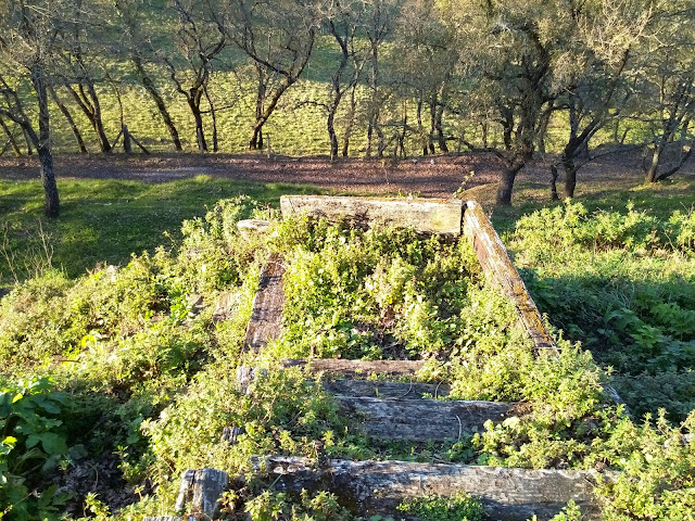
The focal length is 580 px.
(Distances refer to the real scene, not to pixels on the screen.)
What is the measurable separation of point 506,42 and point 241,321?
46.9 feet

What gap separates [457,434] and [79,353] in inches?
202

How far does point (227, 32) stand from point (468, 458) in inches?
975

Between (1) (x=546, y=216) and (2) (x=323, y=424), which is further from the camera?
(1) (x=546, y=216)

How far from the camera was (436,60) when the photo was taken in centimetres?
2255

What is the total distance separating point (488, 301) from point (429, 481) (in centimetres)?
262

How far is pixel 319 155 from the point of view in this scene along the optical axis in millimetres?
27969

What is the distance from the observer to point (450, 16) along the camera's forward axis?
20984mm

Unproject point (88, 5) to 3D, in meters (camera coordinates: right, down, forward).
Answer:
(-10.54, -10.37, 23.66)

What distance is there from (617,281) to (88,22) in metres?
19.9

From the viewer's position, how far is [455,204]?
723cm

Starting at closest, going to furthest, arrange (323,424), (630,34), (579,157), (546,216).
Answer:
(323,424)
(546,216)
(630,34)
(579,157)

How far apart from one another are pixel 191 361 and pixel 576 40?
601 inches

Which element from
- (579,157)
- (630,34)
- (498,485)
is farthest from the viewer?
(579,157)

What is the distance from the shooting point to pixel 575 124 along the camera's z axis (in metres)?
19.8

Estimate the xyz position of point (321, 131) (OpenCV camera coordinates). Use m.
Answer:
(-1.36, -6.87, 31.02)

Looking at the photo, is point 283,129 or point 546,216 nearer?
point 546,216

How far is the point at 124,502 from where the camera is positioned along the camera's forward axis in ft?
14.6

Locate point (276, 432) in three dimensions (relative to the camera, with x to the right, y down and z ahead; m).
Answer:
(-0.45, 1.10, 3.70)

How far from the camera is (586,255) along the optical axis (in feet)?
30.1

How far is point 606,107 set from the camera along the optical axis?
18641 mm

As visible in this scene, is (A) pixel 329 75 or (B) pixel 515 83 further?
(A) pixel 329 75

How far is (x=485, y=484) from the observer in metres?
3.31
